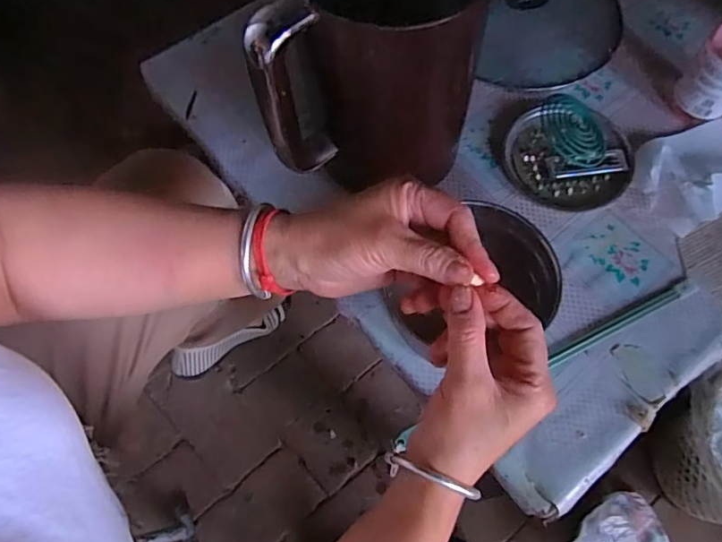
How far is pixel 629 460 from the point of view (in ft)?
2.636

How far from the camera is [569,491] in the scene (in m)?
0.427

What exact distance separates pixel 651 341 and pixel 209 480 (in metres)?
0.703

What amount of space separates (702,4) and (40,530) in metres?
0.914

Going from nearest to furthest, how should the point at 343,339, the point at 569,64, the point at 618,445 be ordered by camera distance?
1. the point at 618,445
2. the point at 569,64
3. the point at 343,339

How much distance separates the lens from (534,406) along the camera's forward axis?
0.937 feet

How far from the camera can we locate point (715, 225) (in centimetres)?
55.2

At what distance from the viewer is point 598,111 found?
634 mm

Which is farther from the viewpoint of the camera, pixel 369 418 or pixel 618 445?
pixel 369 418

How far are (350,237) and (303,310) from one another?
0.663 m

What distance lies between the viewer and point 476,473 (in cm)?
28.9

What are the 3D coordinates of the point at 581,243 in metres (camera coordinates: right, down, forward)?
(0.239, -0.028, 0.555)

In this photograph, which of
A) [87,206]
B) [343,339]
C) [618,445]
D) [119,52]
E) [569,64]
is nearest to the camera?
[87,206]

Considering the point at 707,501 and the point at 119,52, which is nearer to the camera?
the point at 707,501

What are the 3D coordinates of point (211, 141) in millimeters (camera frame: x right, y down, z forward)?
(-170, -144, 645)

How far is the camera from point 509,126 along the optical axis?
2.049 feet

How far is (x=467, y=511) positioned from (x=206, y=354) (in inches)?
19.71

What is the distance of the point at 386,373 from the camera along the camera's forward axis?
0.920 m

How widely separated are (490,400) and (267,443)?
675 millimetres

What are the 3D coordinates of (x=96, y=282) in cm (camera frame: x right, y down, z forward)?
(-17.0, 1.0, 35.3)

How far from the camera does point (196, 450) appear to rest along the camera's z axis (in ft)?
2.883

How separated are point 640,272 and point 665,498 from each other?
1.589 ft

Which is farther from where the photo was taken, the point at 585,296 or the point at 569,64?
the point at 569,64
